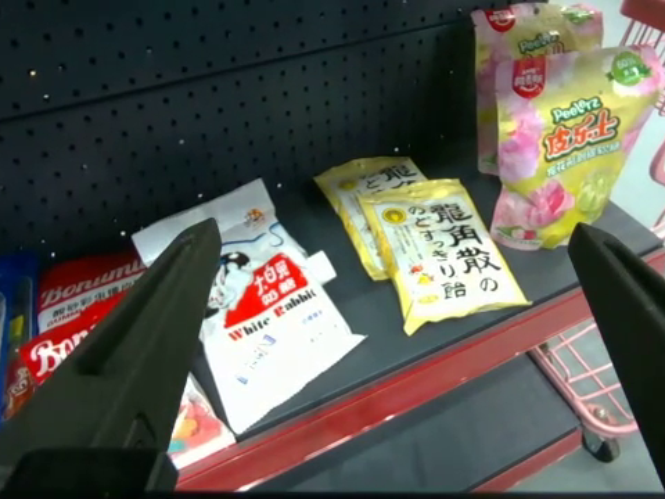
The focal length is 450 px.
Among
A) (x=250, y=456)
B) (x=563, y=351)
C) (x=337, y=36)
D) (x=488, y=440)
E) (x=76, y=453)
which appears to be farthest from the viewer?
(x=563, y=351)

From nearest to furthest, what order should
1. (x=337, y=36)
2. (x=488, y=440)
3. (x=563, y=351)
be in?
1. (x=337, y=36)
2. (x=488, y=440)
3. (x=563, y=351)

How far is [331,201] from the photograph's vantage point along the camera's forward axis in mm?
563

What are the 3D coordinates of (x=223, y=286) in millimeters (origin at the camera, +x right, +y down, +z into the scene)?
(-101, 35, 433)

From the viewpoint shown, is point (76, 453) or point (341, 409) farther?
point (341, 409)

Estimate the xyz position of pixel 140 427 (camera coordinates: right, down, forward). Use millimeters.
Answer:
(-34, 32, 83)

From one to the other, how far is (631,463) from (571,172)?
66.7 centimetres

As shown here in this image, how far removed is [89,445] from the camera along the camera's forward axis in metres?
0.067

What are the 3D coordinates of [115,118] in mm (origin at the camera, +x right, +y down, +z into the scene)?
(-212, -128, 464)

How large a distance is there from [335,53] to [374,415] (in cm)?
38.2

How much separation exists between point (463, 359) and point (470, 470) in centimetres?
39.7

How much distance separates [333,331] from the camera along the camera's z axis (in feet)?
1.400

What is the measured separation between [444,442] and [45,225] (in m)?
0.658

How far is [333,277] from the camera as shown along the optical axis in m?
0.475

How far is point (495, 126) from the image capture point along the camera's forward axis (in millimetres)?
553

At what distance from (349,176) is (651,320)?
0.510m

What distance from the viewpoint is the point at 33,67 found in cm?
41.1

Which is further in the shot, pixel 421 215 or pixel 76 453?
pixel 421 215

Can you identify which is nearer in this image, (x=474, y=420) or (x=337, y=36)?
(x=337, y=36)

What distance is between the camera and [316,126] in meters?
0.559

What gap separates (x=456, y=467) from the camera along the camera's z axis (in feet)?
2.405

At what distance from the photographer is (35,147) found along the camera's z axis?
452 mm

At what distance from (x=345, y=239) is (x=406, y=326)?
14.0 cm
